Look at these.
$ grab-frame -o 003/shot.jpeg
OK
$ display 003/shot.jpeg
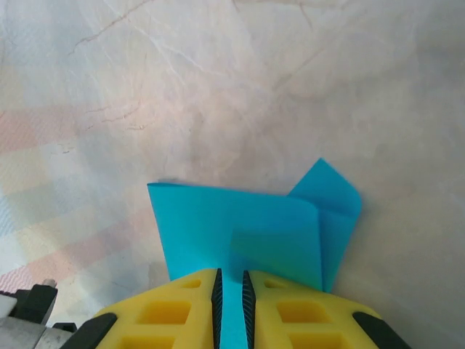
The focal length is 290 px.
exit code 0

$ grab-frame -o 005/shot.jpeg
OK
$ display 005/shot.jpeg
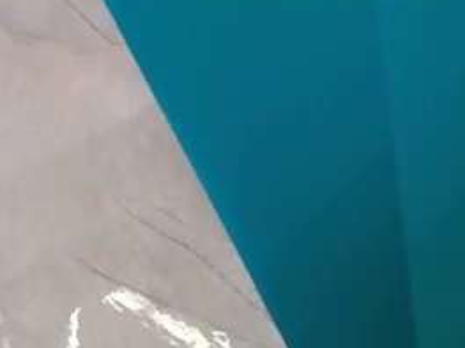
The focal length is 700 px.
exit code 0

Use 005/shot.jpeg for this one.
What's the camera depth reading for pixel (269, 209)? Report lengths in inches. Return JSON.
{"value_in": 4.3}
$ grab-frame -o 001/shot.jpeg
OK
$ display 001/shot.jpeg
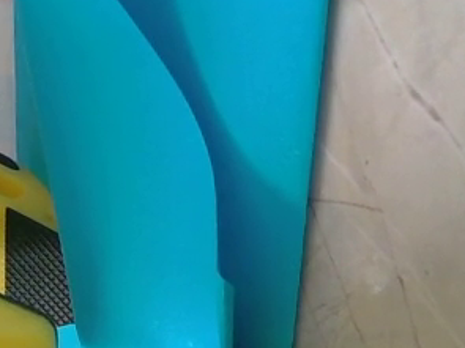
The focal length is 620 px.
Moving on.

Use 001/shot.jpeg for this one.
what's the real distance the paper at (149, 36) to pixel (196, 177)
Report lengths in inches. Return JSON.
{"value_in": 0.9}
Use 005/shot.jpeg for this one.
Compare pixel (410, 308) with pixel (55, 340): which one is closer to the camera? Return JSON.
{"value": "pixel (410, 308)"}
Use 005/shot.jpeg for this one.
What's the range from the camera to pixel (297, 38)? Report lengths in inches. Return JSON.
{"value_in": 3.9}
